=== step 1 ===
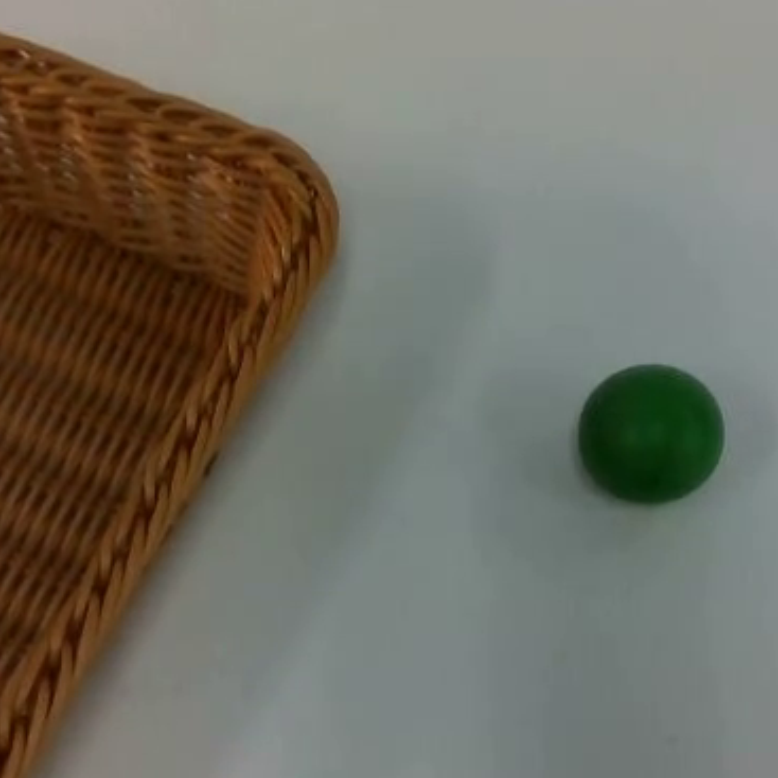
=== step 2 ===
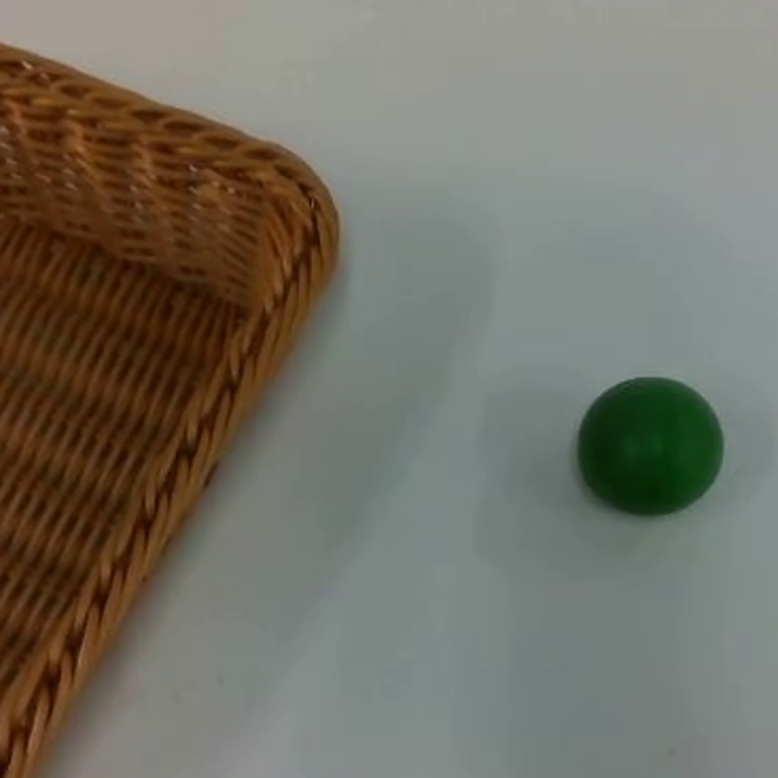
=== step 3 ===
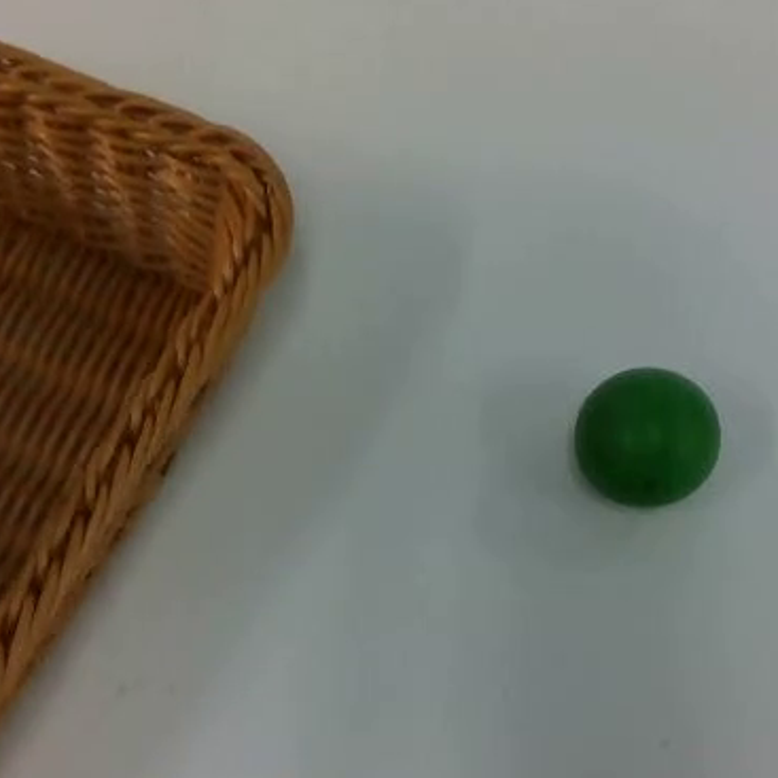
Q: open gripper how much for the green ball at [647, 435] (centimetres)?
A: 4.5 cm.
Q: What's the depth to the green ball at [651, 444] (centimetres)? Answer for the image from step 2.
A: 38.2 cm.
